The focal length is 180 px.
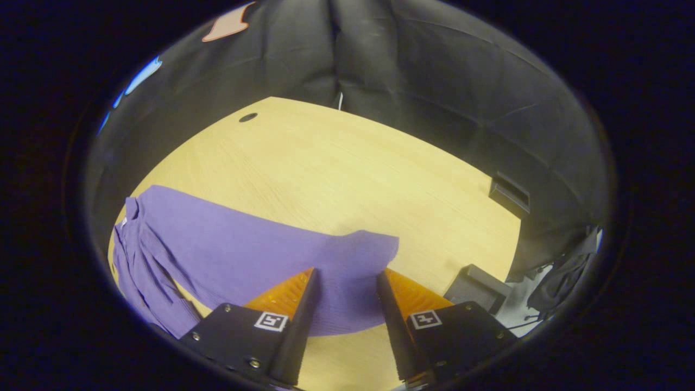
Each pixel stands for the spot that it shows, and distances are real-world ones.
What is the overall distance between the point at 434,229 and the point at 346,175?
4.89 inches

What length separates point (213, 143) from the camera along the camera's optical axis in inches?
11.37

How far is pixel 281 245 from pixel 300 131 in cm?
22.7

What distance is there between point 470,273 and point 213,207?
295 millimetres

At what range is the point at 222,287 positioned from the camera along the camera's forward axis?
4.63 inches

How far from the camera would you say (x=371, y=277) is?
0.134 m

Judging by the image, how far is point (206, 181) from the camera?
216mm

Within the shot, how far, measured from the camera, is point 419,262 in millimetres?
140

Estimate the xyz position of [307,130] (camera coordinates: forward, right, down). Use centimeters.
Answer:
(27.7, -7.2, -13.9)

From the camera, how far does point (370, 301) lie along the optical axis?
122 mm

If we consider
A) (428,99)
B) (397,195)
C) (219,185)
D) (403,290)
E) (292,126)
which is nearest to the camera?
(403,290)

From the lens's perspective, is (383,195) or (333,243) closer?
(333,243)

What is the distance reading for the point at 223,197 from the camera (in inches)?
7.66

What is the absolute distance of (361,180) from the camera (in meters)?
0.205

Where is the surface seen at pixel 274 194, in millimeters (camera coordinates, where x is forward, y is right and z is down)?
(196, -89, -8)

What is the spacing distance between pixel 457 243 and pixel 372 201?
0.105 metres

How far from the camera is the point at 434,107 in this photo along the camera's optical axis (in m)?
0.386

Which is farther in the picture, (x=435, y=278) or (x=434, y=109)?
(x=434, y=109)

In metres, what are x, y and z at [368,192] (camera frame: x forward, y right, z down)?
(0.193, 0.022, -0.010)

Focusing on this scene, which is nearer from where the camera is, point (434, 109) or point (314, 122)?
point (314, 122)

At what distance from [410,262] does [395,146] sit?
184 mm

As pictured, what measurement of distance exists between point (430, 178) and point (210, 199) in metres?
0.306

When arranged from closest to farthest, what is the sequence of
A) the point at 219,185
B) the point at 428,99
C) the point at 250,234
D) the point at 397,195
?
the point at 250,234 → the point at 397,195 → the point at 219,185 → the point at 428,99
